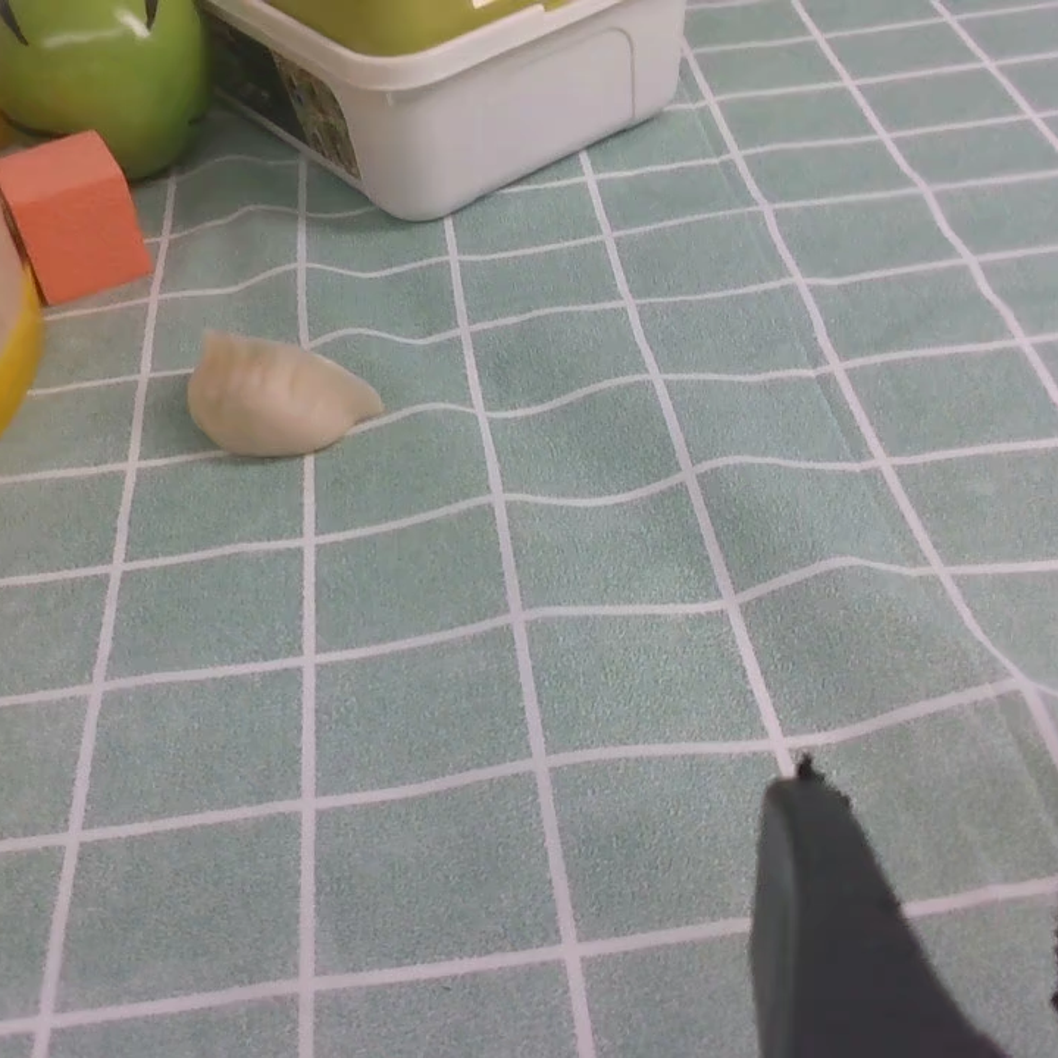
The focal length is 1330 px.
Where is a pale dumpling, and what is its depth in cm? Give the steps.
Location: (275, 401)
Edge pixels: (188, 386), (371, 418)
Apparent span = sqrt((371 - 188)**2 + (418 - 386)**2) = 186 px
True span ~ 4.9 cm
Depth = focal length * true span / apparent span = 1330 * 4.9 / 186 = 35.0 cm
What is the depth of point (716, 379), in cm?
35.5
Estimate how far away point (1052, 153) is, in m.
0.42
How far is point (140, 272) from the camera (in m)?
0.43
